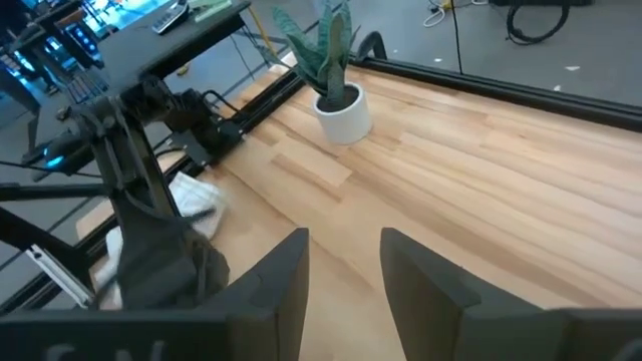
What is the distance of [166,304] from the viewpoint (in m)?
0.235

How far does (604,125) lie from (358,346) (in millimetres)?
470

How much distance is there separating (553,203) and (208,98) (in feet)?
2.129

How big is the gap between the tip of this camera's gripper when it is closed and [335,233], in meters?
0.397

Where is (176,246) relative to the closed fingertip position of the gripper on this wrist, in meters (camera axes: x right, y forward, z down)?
(-0.123, 0.148, 0.033)

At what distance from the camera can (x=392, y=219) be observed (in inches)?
19.02

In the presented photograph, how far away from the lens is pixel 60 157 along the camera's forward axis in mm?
887

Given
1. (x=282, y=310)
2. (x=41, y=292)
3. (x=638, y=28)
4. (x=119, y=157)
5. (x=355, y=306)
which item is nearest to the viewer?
(x=282, y=310)

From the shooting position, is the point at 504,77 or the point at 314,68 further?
the point at 504,77

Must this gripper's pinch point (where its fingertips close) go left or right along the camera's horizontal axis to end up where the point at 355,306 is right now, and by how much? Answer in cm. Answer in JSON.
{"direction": "right", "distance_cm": 3.8}

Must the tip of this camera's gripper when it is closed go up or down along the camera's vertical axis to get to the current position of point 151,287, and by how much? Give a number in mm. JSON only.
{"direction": "down", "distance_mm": 62}

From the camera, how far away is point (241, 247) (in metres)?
0.549

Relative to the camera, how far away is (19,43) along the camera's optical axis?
2.874 m

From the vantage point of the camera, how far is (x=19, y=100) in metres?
3.241

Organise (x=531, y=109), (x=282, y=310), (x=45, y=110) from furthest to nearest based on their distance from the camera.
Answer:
1. (x=45, y=110)
2. (x=531, y=109)
3. (x=282, y=310)

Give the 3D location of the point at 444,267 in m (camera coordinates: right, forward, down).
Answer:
(0.030, 0.075, 0.020)

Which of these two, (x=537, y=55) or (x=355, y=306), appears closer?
(x=355, y=306)

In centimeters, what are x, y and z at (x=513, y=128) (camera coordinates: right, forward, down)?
(31.3, 51.5, -8.5)

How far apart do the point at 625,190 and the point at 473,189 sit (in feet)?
0.566

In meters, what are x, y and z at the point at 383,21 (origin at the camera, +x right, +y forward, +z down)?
(0.595, 2.905, -1.445)

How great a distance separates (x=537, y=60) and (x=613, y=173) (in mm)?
1883

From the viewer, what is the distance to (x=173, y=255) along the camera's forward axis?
25.5 cm

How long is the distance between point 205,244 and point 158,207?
5.1 cm

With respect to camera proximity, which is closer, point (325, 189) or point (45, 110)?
point (325, 189)

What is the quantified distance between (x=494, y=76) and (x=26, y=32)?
151.32 inches

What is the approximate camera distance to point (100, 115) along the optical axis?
12.20 inches

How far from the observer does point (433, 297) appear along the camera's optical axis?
0.068 m
